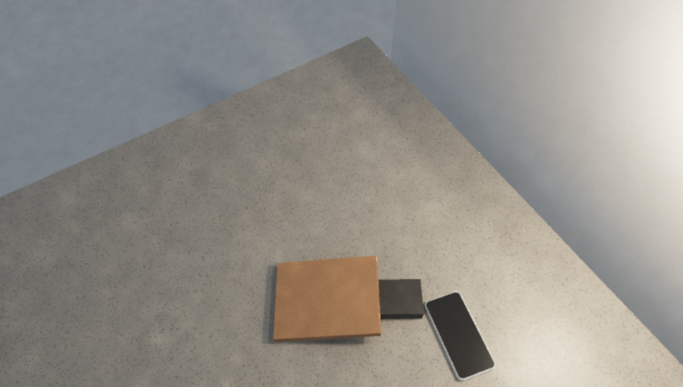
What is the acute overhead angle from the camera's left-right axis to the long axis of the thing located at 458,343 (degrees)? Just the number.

70

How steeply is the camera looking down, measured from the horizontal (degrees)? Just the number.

57

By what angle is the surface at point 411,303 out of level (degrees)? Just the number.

0

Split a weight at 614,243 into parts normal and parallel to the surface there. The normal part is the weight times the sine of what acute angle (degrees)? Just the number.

0

